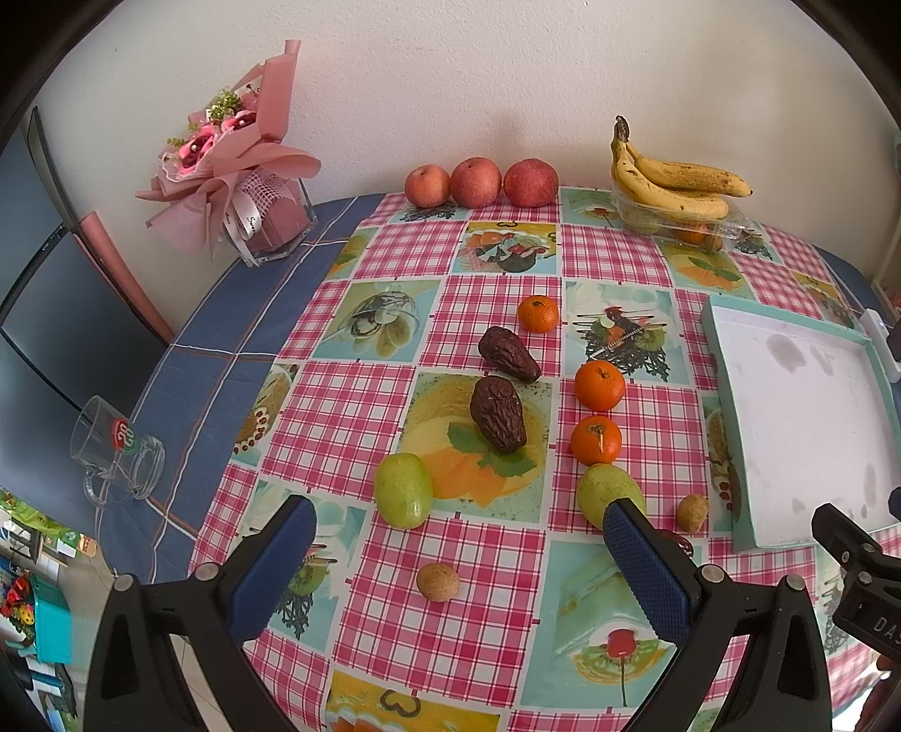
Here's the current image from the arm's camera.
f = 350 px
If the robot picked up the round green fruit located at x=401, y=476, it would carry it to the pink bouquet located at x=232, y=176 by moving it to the left in the frame.
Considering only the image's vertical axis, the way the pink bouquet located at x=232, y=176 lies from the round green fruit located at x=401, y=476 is up.
